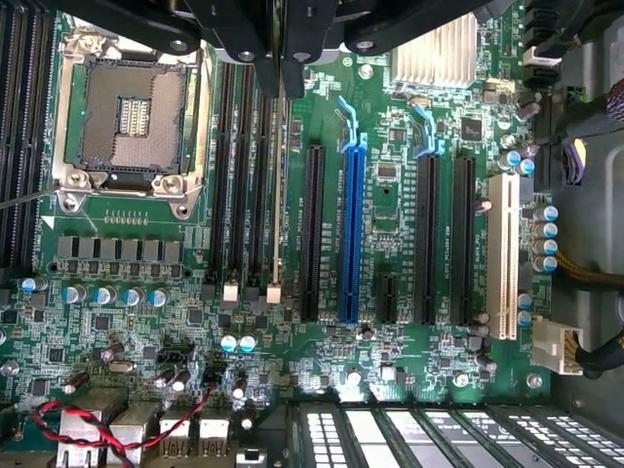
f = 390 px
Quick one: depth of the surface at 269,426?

About 0.195 metres

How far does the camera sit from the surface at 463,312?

About 0.198 metres

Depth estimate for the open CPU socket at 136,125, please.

About 0.198 metres

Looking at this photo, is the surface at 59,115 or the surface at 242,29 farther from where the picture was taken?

The surface at 59,115

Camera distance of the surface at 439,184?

About 0.211 metres

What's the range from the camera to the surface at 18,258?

About 0.186 metres

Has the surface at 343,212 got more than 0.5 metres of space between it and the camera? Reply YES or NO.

NO

